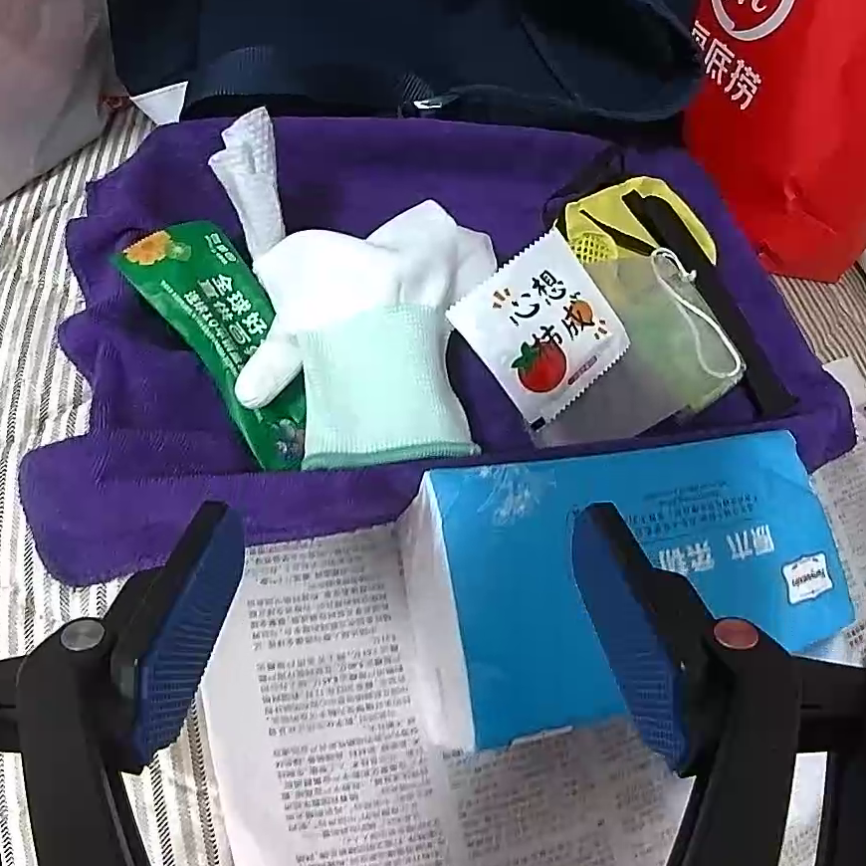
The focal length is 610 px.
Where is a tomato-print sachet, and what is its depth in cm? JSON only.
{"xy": [541, 330], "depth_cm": 24.8}
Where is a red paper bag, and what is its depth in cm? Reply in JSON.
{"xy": [846, 61], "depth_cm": 24.1}
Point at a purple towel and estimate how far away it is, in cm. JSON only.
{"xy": [399, 160], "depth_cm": 32.8}
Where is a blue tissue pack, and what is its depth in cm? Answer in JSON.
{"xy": [532, 601], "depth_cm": 16.0}
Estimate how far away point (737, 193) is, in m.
0.34
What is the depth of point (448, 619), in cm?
16.2
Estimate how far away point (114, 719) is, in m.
0.06
